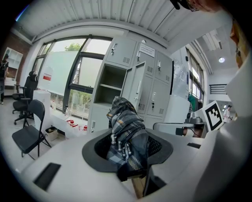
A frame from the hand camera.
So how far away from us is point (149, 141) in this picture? 7.9cm
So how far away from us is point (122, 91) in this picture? 59.4cm
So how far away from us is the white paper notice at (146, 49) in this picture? 61.9cm
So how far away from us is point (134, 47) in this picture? 58.8cm
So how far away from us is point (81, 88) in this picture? 115.2cm
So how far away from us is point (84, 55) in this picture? 110.2cm
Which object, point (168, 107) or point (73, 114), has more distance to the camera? Point (73, 114)
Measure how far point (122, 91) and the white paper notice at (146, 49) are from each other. 65.1cm
